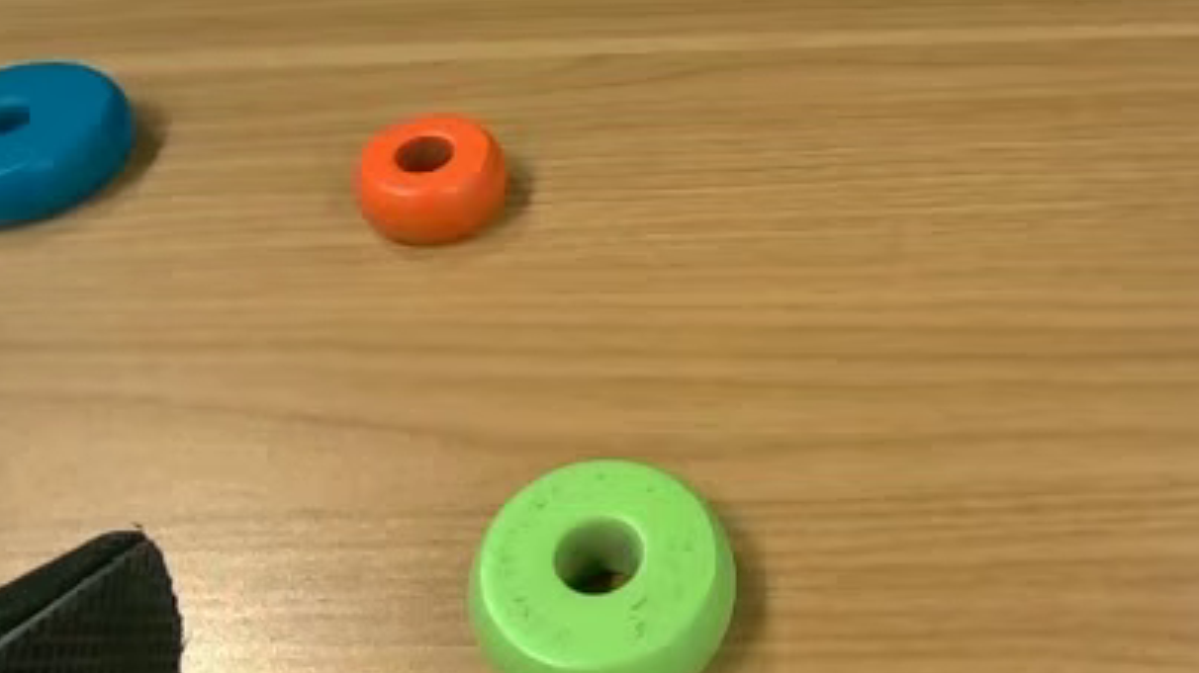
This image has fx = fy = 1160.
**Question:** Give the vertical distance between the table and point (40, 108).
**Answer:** 1.9 cm

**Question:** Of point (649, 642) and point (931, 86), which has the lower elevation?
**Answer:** Point (931, 86)

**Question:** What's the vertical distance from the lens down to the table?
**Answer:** 22.3 cm

